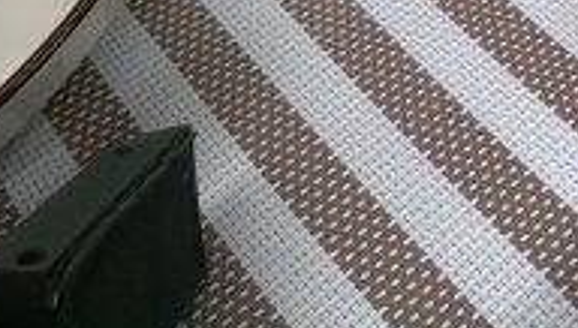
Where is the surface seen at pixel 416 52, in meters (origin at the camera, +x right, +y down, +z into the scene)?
(0.023, -0.020, 0.116)

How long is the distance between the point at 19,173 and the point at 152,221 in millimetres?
47

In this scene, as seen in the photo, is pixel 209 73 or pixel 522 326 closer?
pixel 522 326

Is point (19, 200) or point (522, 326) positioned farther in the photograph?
point (19, 200)

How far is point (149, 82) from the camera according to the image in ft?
0.398

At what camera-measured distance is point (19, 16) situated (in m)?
0.122

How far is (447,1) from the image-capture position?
120 mm

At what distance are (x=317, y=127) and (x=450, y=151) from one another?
0.90 inches

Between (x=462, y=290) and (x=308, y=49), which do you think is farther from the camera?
(x=308, y=49)

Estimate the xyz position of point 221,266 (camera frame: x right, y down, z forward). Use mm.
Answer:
(-10, 16, 105)

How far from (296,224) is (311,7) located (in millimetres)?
43

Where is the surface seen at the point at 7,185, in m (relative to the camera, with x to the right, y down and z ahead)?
(-0.045, 0.003, 0.117)

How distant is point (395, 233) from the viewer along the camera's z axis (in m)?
0.102

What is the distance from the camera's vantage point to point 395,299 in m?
0.098

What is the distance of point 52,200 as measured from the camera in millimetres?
75

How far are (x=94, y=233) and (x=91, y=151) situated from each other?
5.1 cm

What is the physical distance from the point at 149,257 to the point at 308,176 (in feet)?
0.120

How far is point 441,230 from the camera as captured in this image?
0.333 ft

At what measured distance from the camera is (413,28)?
0.118 m

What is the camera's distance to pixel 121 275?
7.3 centimetres

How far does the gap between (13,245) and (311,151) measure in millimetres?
54
